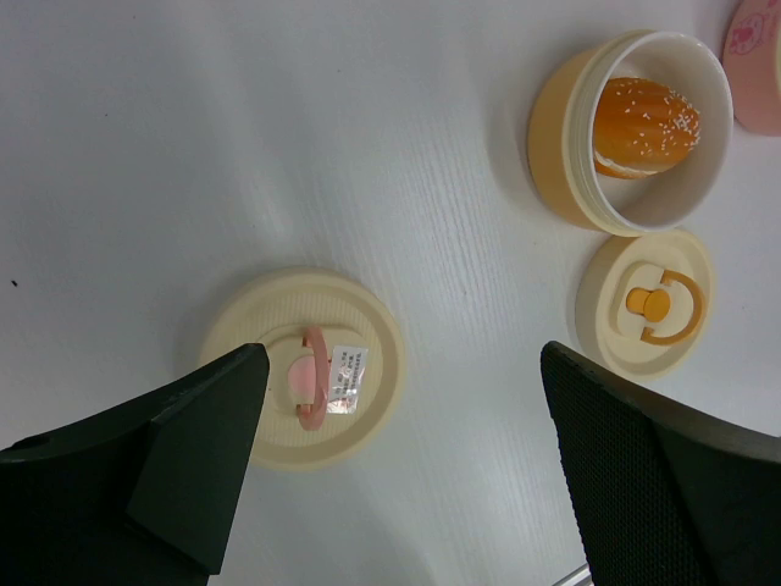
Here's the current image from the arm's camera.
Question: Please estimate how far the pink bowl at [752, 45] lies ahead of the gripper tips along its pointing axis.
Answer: 25.2 cm.

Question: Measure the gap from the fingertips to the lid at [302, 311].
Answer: 11.9 cm.

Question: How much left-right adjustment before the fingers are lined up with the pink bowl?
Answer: 23.5 cm right.

